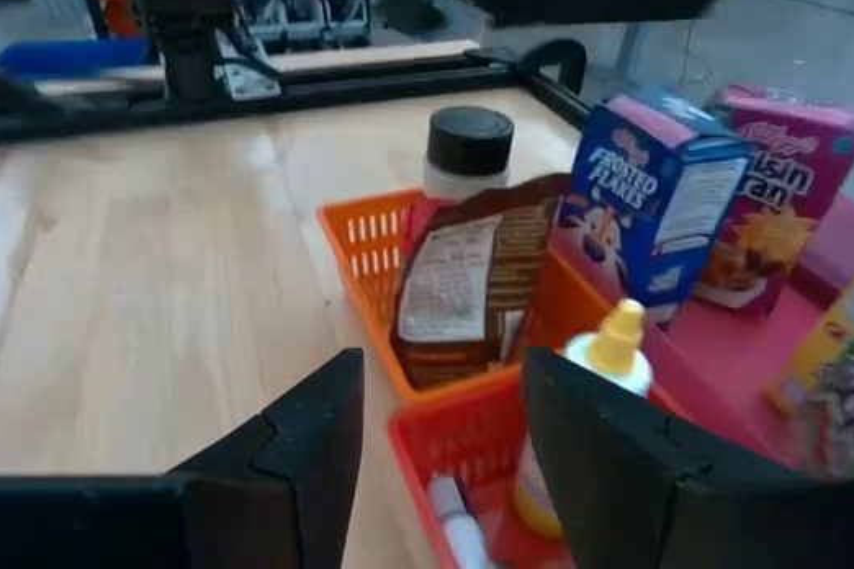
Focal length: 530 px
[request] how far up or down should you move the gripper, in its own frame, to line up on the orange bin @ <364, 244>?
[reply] Down by 0.043 meters
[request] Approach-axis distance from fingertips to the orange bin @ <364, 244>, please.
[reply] Approximately 0.225 meters
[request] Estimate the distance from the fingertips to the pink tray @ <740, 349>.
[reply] Approximately 0.277 meters
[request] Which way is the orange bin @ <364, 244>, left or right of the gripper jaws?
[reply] Left
